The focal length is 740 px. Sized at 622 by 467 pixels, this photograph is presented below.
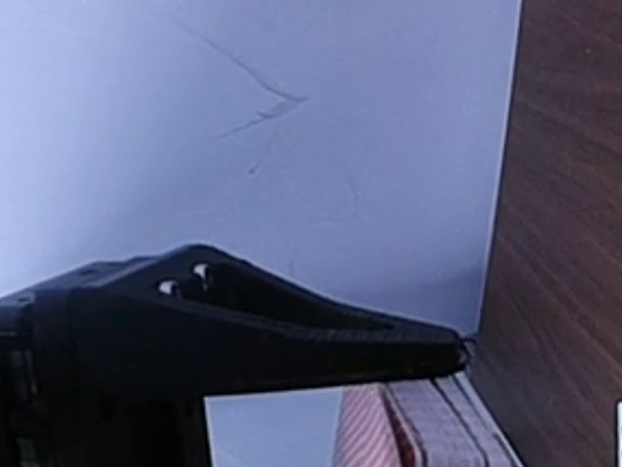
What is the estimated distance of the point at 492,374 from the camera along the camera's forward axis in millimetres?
532

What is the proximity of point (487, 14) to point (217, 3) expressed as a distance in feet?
0.64

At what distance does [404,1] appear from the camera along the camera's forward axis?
0.52 meters

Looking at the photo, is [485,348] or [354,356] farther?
[485,348]

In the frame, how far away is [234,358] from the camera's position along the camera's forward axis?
14.4 cm

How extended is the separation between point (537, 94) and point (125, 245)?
0.33 meters

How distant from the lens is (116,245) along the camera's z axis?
569 millimetres

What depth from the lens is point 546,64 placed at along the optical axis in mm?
443

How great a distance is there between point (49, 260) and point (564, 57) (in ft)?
1.34

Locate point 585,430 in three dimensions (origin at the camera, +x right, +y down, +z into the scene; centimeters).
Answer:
(15.5, 11.2, 39.0)

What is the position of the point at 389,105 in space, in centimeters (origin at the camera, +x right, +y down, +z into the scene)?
(5.8, -9.5, 54.6)

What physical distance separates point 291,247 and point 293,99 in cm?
11.8

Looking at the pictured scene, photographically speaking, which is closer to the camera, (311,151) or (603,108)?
(603,108)

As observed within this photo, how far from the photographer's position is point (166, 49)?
0.52 metres

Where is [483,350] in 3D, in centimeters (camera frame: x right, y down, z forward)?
(13.1, 8.9, 55.0)

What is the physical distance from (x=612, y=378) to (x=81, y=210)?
0.40 meters

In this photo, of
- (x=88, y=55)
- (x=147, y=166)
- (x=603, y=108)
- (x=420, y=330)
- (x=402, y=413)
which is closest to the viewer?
(x=402, y=413)

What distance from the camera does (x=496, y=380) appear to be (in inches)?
20.49

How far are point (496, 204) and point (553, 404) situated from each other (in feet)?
0.65

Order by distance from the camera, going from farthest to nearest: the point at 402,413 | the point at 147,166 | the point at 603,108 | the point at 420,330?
1. the point at 147,166
2. the point at 603,108
3. the point at 420,330
4. the point at 402,413

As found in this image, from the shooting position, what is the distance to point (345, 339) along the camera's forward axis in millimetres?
148

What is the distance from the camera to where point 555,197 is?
0.43m

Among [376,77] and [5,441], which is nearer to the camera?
[5,441]
